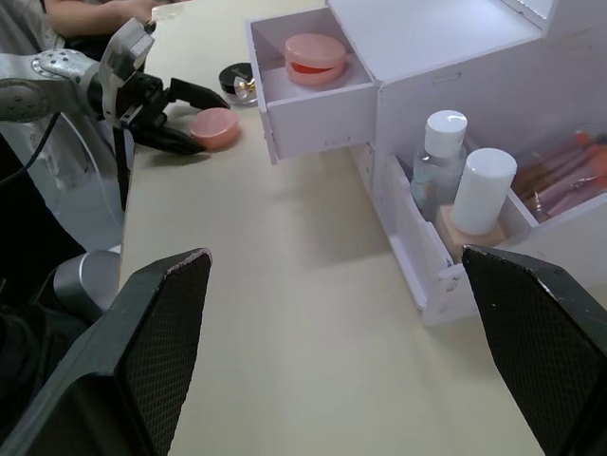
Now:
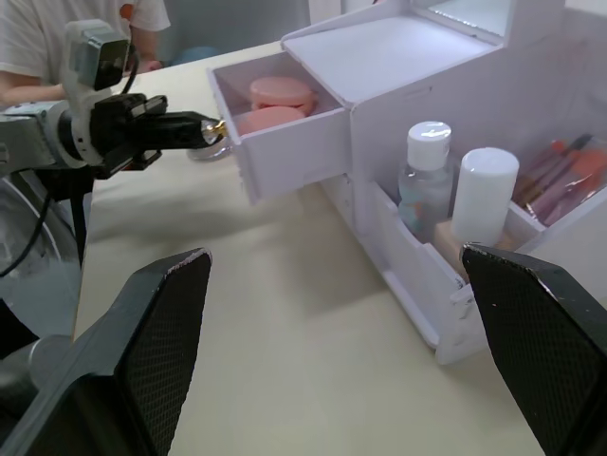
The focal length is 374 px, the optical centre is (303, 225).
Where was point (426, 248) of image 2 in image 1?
[427, 226]
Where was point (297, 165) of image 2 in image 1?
[323, 134]
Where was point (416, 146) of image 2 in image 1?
[433, 134]
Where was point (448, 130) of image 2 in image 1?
[464, 123]
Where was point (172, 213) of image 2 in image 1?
[206, 156]
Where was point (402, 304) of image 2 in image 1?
[401, 269]
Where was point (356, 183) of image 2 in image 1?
[376, 155]
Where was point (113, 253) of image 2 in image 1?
[153, 188]
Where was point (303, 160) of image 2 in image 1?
[330, 129]
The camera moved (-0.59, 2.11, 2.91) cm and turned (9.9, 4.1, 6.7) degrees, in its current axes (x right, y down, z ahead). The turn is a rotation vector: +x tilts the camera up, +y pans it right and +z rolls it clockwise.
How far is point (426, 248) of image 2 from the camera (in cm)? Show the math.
Match in image 1: (427, 226)
Lens distortion: small
Without the rotation = (427, 226) rotated by (-9.9, -4.1, -6.7) degrees = (402, 278)
Parallax in y = 278 − 248 = 30 px
Pixels from centre = 278 − 225 = 53 px
Depth = (focal length × move down − pixels from centre × move ahead) / parallax = (374 × 2.11 − 53 × 2.91) / 30 = (789.14 − 154.23) / 30 = 634.91 / 30 = 21.2 cm
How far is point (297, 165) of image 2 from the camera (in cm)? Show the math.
Match in image 1: (323, 134)
Lens distortion: small
Without the rotation = (323, 134) rotated by (-9.9, -4.1, -6.7) degrees = (289, 200)
Parallax in y = 200 − 165 = 35 px
Pixels from centre = 200 − 225 = -25 px
Depth = (focal length × move down − pixels from centre × move ahead) / parallax = (374 × 2.11 − (-25) × 2.91) / 35 = (789.14 − (-72.75)) / 35 = 861.89 / 35 = 24.6 cm
